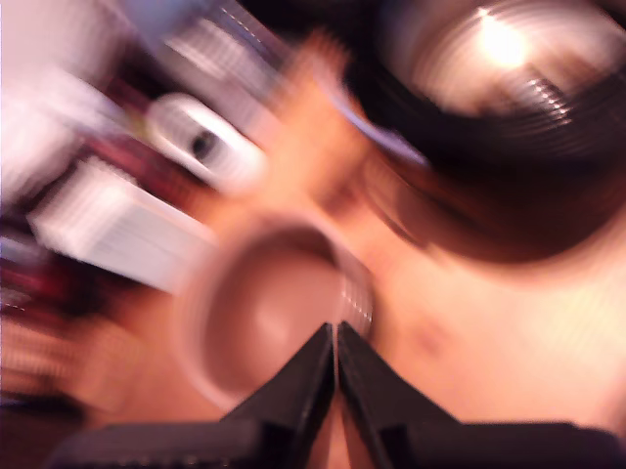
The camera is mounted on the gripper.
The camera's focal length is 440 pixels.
Camera-to-point at (156, 230) range?
53.2 centimeters
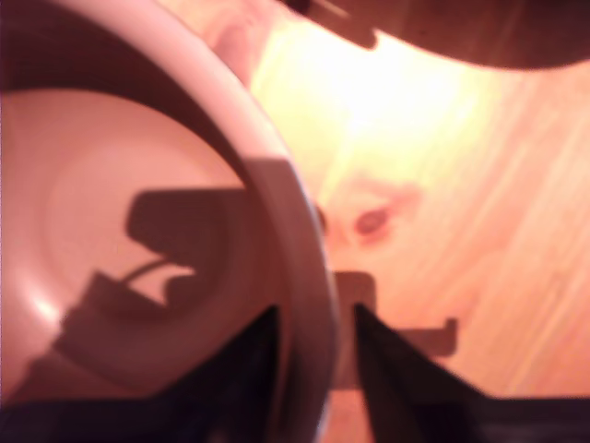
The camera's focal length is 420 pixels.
Camera-to-point at (233, 348) range?
10.2 centimeters
